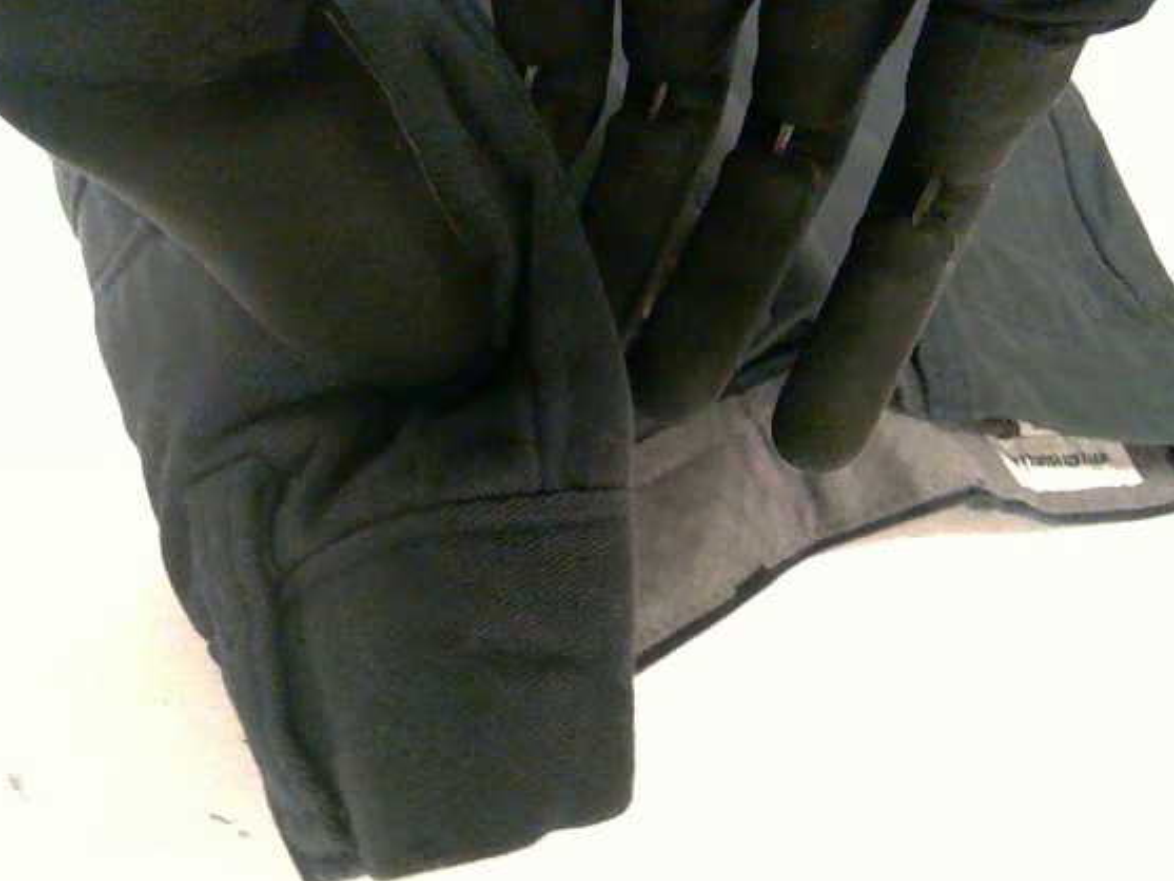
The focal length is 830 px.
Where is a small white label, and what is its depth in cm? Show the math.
Pixel: (1050, 462)
Edge pixels: (1060, 492), (1072, 438)
Span in pixels = sqrt((1072 - 1060)**2 + (492 - 438)**2) = 55 px
Real span ~ 1.6 cm
Distance = focal length * real span / span in pixels = 830 * 1.6 / 55 = 24.1 cm
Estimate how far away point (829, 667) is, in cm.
19.1
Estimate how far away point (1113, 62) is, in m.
0.37
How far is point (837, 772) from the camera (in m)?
0.18
